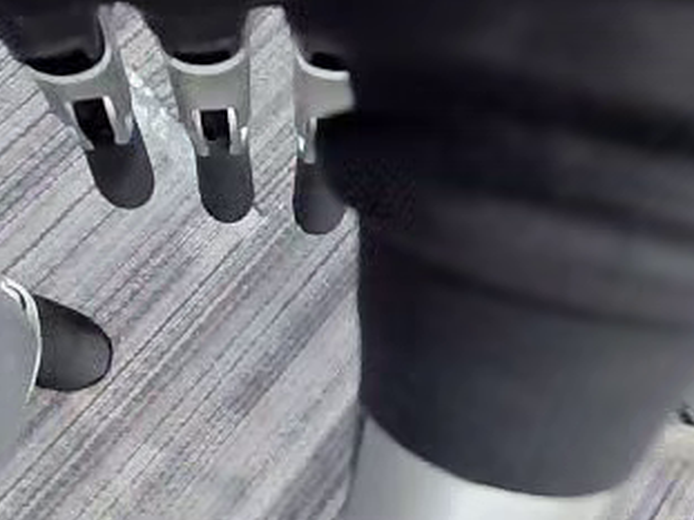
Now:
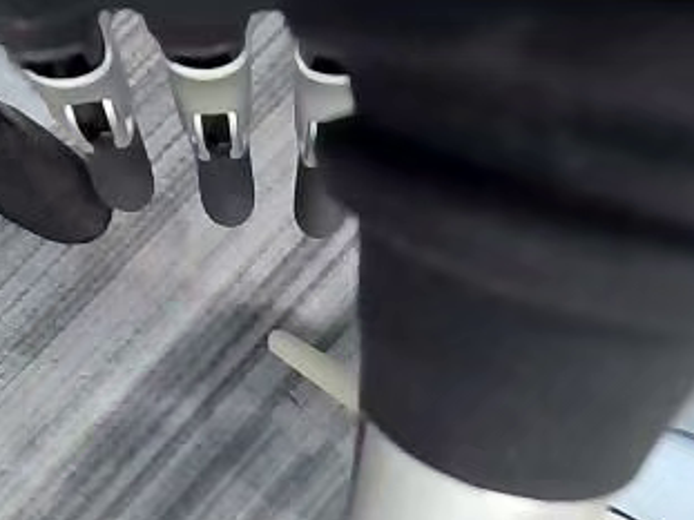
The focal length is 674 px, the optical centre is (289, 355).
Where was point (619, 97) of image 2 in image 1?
on the gripper
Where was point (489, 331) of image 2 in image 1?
on the gripper
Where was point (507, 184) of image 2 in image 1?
on the gripper
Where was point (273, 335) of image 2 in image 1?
hidden
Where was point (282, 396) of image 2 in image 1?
hidden
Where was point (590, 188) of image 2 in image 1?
on the gripper
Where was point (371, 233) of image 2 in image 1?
on the gripper
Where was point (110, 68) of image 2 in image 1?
on the gripper
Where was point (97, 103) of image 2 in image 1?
on the gripper
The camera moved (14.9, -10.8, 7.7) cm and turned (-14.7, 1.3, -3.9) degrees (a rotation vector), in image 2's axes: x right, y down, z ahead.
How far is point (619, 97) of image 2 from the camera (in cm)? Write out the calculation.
Match in image 1: it moves with the camera, so can't triangulate
Estimated depth ≈ 5.2 cm
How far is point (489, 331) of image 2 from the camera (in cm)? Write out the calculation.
Match in image 1: it moves with the camera, so can't triangulate
Estimated depth ≈ 6.7 cm
